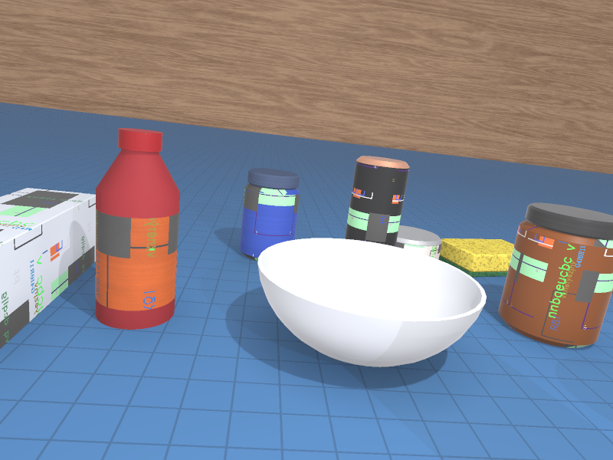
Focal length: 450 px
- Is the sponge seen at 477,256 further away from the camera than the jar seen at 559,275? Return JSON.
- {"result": true}
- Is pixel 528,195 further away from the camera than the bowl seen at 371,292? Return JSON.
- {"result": true}
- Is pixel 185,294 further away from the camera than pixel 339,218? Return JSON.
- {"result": false}
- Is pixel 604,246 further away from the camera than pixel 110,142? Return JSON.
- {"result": false}
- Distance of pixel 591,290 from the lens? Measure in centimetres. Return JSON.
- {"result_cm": 36.9}
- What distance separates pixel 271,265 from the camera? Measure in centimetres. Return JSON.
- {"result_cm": 36.6}
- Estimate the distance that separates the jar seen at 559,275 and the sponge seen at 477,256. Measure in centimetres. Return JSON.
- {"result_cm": 17.0}
